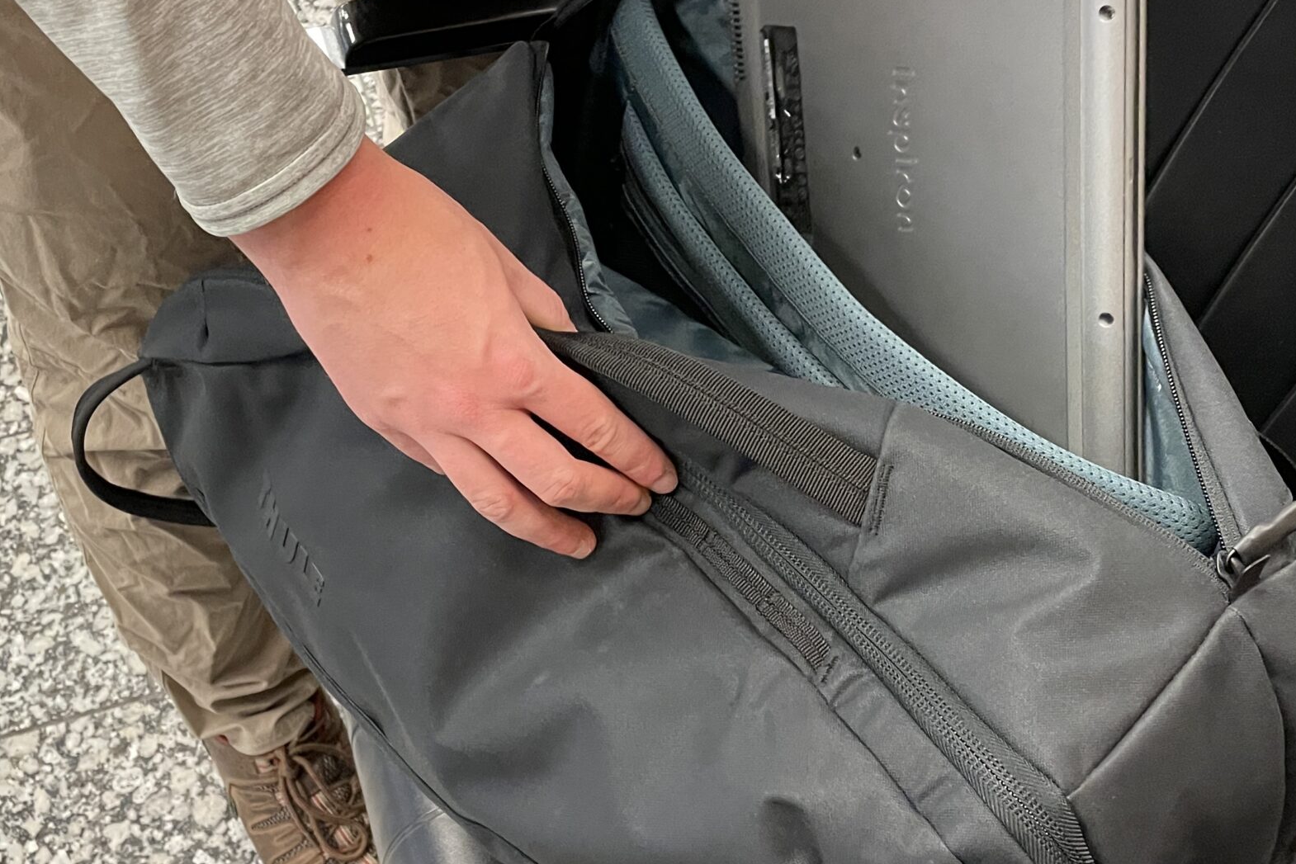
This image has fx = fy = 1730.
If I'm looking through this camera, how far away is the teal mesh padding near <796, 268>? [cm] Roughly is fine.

Roughly 67 cm.

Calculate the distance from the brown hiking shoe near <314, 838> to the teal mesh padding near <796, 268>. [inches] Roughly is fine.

About 21 in apart.

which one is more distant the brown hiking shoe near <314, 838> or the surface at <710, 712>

I'd go with the brown hiking shoe near <314, 838>.

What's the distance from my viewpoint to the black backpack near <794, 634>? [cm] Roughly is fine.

It's roughly 58 cm from the lens.

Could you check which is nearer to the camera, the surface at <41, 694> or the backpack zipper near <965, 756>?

The backpack zipper near <965, 756> is closest.

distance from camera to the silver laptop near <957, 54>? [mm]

Depth: 602 mm.

